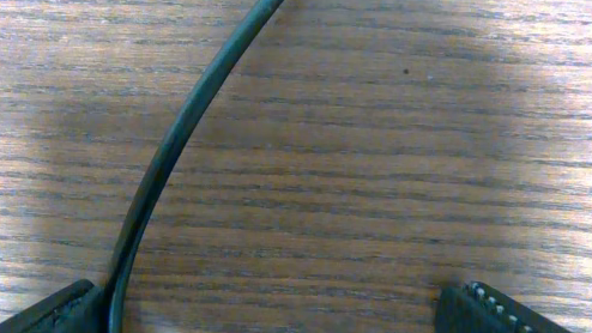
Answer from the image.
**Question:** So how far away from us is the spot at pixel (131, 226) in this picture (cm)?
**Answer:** approximately 9.6 cm

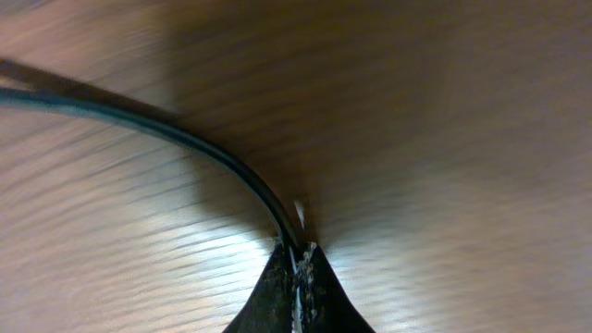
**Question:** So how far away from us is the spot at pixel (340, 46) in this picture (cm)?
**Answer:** approximately 6.7 cm

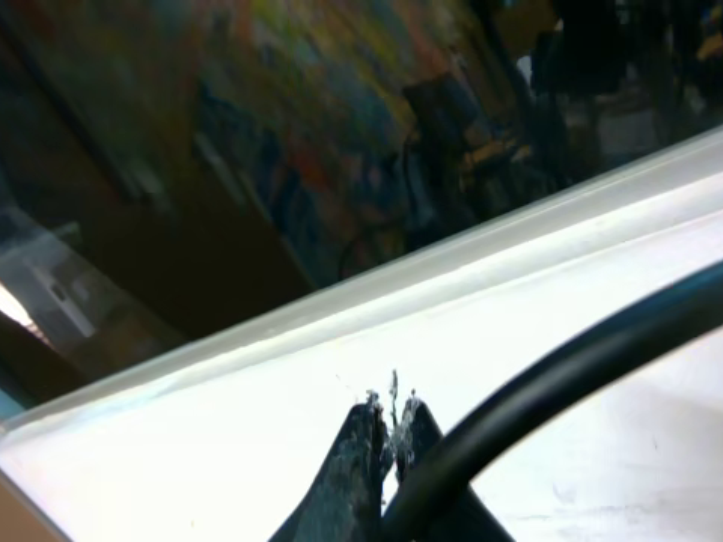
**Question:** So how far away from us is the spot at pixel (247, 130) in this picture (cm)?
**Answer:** approximately 145.1 cm

